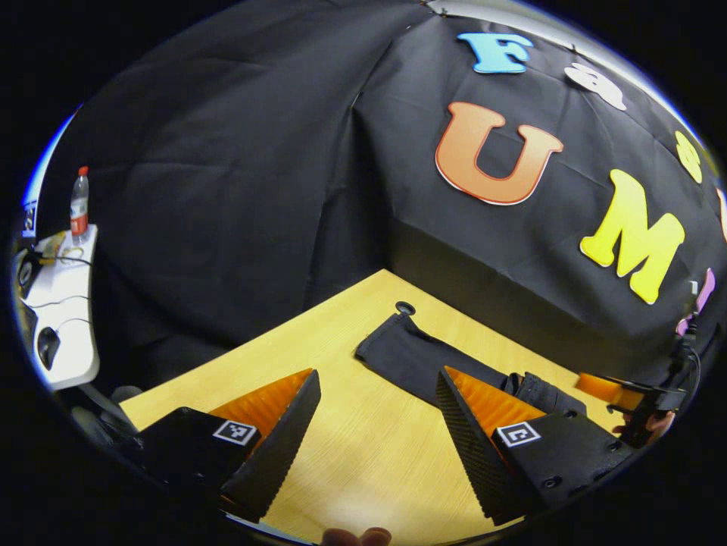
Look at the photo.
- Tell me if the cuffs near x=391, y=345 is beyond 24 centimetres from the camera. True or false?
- True.
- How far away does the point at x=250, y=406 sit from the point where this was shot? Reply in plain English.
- It's roughly 9.3 centimetres from the lens.
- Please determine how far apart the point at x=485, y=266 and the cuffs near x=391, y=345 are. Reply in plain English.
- About 33.8 centimetres.
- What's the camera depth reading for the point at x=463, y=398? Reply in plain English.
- I'd say 9.8 centimetres.
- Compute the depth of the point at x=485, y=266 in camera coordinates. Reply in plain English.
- 56.1 centimetres.
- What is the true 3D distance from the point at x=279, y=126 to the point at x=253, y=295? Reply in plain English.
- I get 54.7 centimetres.
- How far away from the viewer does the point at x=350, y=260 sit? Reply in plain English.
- It's 77.9 centimetres away.
